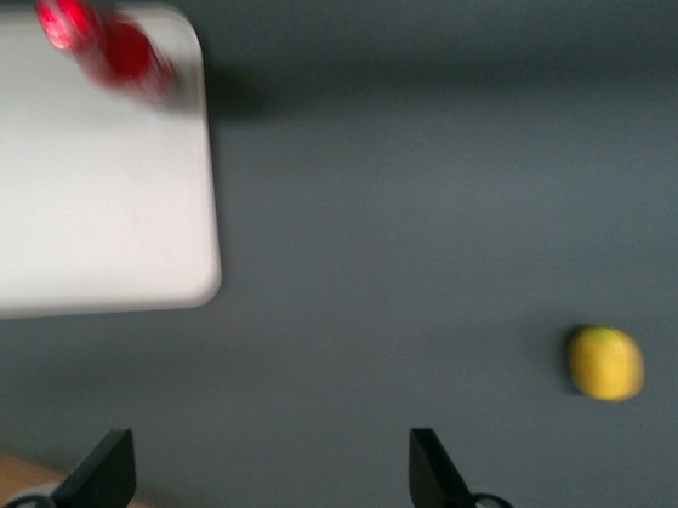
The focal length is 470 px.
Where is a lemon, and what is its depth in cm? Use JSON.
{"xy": [603, 361], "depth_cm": 45.8}
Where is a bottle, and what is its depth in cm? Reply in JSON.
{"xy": [109, 46], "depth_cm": 29.6}
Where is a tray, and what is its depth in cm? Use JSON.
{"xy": [46, 203], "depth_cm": 44.6}
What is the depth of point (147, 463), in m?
0.51
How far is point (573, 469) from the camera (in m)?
0.53
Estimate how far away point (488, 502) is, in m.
0.09
